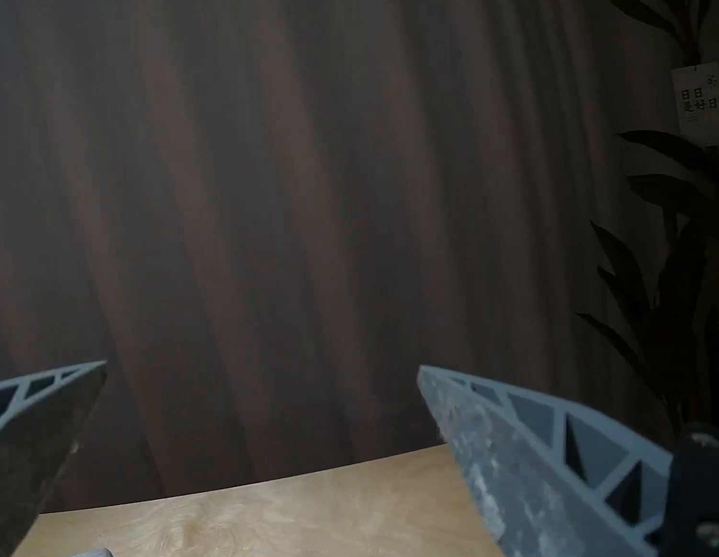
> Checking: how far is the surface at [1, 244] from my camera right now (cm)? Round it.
I'd estimate 86 cm.
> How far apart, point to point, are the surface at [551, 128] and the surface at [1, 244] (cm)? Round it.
118 cm
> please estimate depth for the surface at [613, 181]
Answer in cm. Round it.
Maybe 99 cm.
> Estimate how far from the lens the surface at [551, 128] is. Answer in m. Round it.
The camera is 0.95 m from the surface at [551, 128].
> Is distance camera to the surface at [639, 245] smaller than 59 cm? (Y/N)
N
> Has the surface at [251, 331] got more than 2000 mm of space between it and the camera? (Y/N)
N
